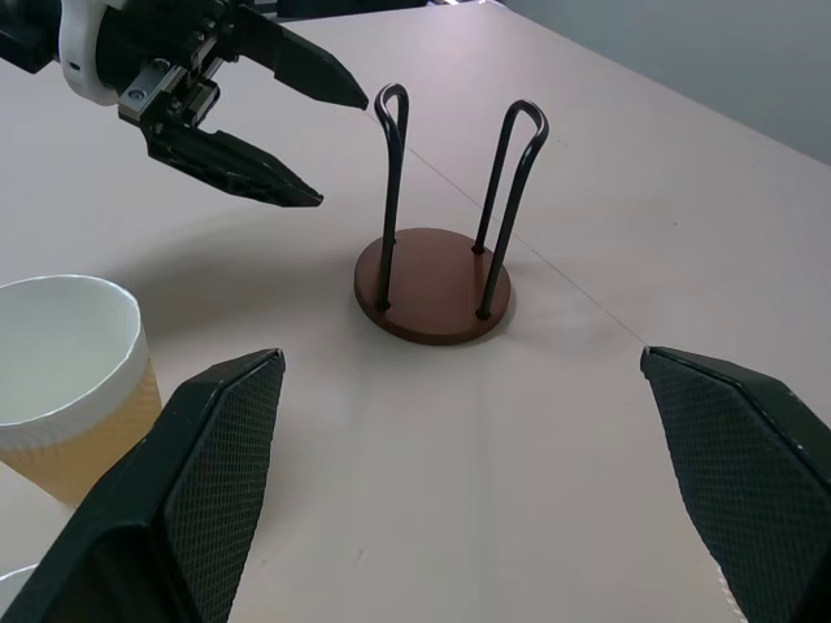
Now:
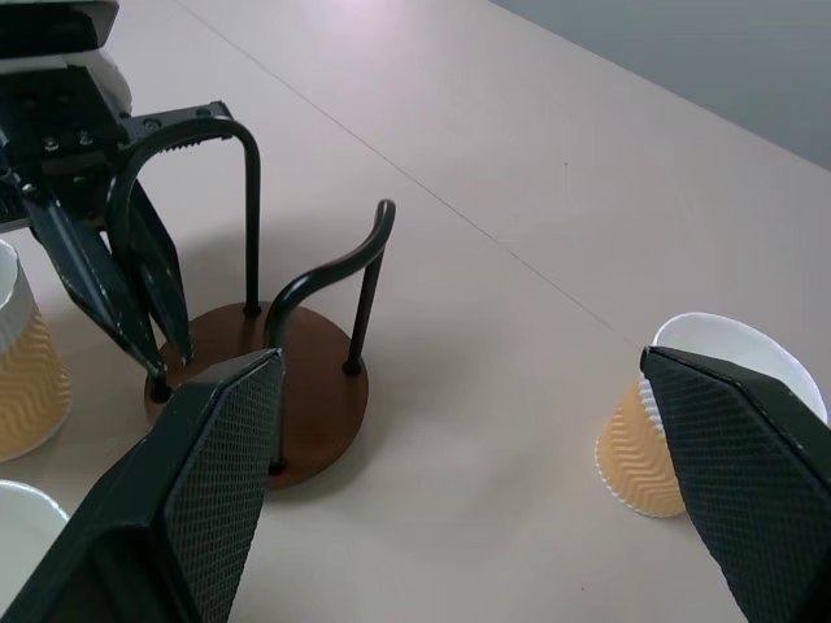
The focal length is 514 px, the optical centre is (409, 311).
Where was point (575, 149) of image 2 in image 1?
[681, 203]
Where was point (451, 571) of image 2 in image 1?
out of view
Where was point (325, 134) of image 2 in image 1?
[419, 178]
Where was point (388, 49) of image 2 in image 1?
[484, 95]
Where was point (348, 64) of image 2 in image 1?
[444, 109]
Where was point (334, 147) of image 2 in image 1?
[427, 192]
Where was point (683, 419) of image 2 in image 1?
on the gripper
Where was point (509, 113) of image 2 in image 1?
[609, 163]
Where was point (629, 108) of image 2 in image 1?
[739, 160]
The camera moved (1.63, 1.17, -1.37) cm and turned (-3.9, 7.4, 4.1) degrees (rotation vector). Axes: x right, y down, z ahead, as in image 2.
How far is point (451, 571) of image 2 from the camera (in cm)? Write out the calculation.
In image 1: out of view, so can't triangulate
Estimated depth ≈ 23.3 cm
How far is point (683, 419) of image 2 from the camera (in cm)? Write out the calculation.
In image 1: it moves with the camera, so can't triangulate
Estimated depth ≈ 8.8 cm
